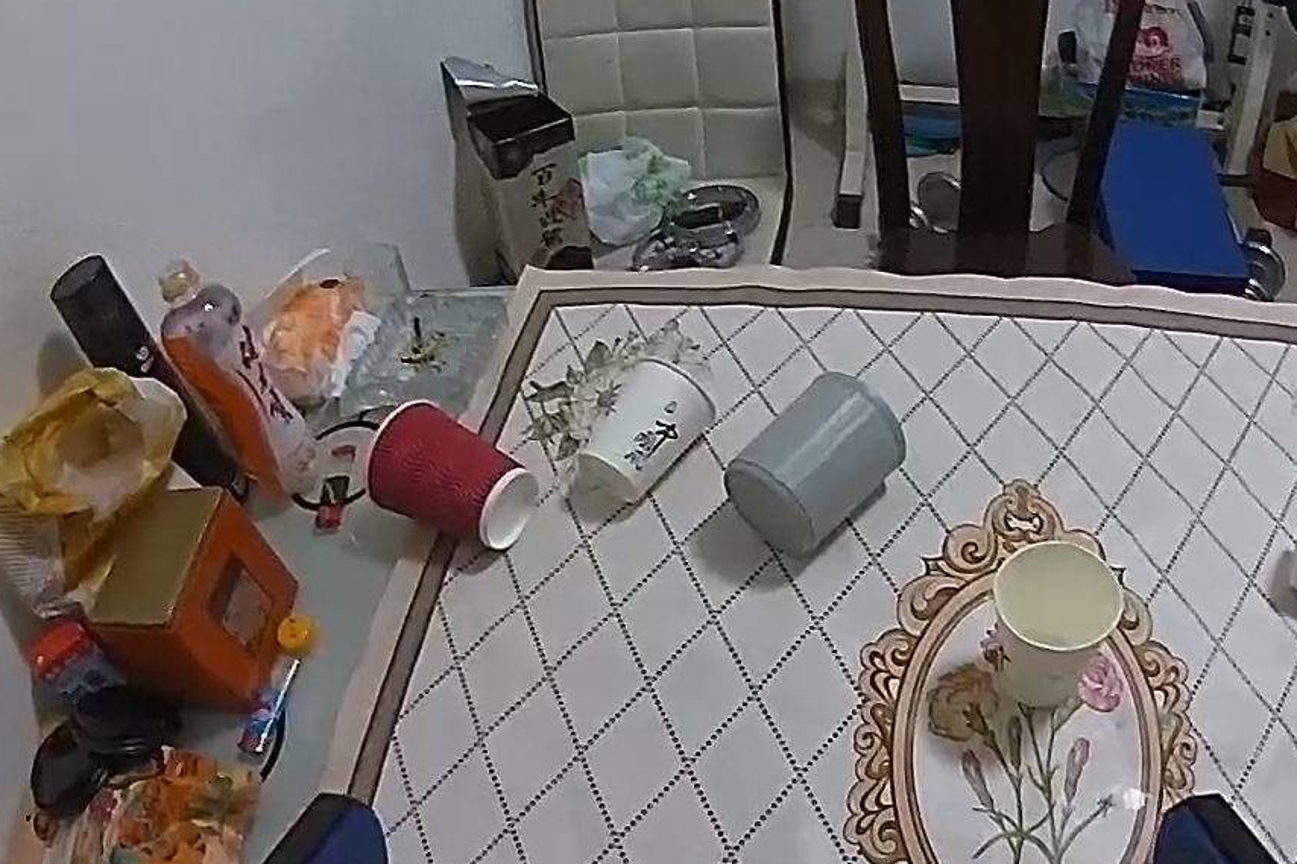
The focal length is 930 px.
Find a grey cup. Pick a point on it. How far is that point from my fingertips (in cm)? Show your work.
Where the fingertips would meet: pixel (759, 763), depth ≈ 13.1 cm
Grey cup: pixel (820, 460), depth ≈ 60.5 cm
Ahead = object depth - fingertip depth = 60.5 - 13.1 = 47.4 cm
Right of the fingertips ≈ 3.9 cm
Down from the fingertips ≈ -7.4 cm
Total distance = sqrt(ahead^2 + right^2 + down^2) = sqrt(47.4^2 + 3.9^2 + (-7.4)^2) = 48.1 cm
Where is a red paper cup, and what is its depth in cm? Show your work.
Pixel: (441, 474)
Edge pixels: (422, 522), (479, 436)
Size in pixels = sqrt((479 - 422)^2 + (522 - 436)^2) = 103 px
Real size ≈ 7.4 cm
Depth = focal length * real size / size in pixels = 930 * 7.4 / 103 = 66.8 cm
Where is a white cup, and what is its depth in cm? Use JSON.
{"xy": [1057, 597], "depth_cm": 50.7}
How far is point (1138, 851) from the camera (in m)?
0.493
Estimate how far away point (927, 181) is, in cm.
210.8
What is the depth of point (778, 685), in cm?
58.2
